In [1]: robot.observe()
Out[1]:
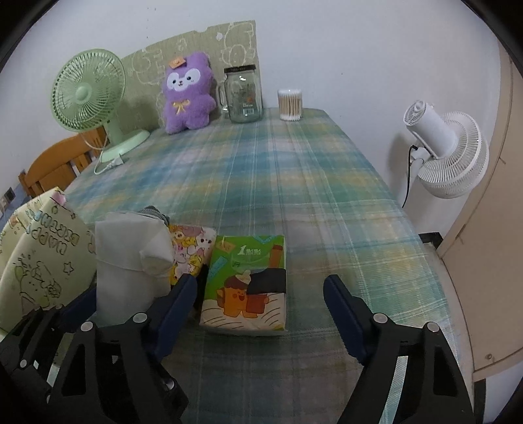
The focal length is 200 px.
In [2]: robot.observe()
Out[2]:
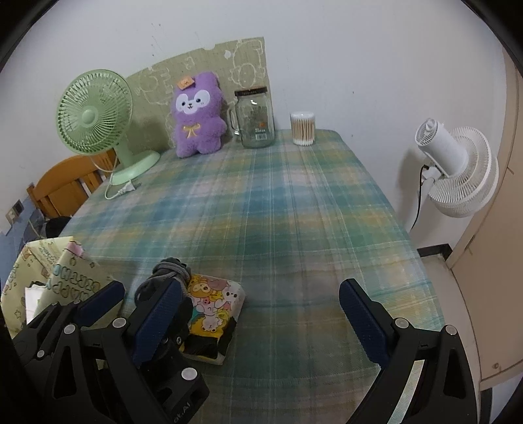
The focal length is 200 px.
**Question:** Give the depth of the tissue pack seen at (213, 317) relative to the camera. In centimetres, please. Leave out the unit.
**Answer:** 14.7

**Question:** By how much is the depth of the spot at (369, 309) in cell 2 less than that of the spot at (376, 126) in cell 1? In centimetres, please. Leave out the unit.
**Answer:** 43.3

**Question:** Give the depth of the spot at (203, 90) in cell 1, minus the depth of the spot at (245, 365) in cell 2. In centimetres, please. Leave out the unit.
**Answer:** 26.3

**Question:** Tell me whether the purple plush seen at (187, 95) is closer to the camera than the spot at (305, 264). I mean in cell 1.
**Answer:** No

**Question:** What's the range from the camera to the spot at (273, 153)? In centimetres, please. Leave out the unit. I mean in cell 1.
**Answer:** 29.6

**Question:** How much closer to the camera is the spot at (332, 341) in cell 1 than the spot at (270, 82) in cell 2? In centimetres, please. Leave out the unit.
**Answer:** 31.6

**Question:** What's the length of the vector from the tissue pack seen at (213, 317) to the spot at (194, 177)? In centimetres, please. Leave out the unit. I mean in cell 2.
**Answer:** 30.2

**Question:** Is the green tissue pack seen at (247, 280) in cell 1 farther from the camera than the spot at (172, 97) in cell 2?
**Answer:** No

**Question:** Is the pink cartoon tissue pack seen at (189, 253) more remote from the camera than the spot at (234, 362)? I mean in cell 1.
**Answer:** Yes

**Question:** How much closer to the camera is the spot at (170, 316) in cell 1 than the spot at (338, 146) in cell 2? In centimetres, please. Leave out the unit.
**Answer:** 32.8

